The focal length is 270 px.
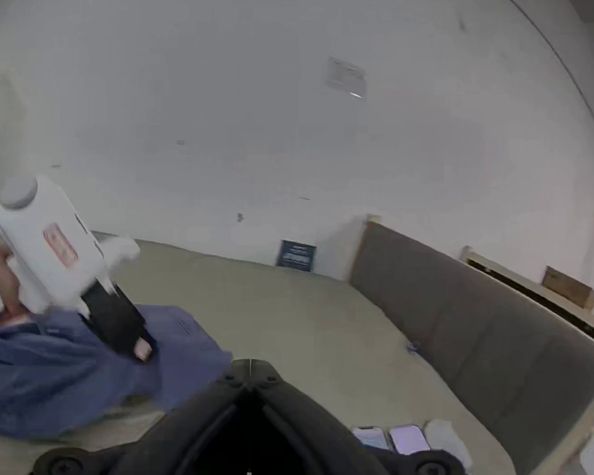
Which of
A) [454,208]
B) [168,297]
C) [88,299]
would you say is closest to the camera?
[88,299]

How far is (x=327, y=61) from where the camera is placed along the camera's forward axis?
1112 millimetres

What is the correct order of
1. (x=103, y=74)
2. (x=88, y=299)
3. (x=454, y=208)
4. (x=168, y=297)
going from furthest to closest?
(x=454, y=208) > (x=103, y=74) > (x=168, y=297) > (x=88, y=299)

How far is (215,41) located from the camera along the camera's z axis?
96.5 centimetres

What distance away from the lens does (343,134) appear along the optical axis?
3.985ft

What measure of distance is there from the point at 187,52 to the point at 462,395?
156.5cm

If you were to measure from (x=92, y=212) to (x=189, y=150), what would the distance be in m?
0.561

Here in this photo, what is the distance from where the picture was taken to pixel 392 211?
1.370 meters

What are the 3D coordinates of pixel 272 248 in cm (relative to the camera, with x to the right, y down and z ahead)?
(-11.5, 5.5, 126.4)

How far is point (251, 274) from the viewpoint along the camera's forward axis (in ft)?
3.412

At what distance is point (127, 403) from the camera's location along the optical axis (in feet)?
0.997

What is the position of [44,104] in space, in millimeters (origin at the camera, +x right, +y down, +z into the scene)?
(-1210, -697, 793)

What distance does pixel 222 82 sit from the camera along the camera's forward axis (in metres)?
1.026

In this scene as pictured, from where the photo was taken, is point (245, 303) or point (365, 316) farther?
point (365, 316)

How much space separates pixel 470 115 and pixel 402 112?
0.568 meters

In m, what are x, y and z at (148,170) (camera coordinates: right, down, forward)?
(-0.652, -0.309, 1.036)

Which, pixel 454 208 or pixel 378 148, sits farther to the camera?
pixel 454 208

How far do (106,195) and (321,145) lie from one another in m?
1.034

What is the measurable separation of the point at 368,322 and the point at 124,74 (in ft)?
4.714

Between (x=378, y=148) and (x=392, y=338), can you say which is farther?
(x=378, y=148)

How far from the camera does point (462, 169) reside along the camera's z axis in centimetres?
143.2

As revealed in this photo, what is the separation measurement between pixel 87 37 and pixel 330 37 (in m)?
1.212

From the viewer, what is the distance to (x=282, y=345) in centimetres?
61.8
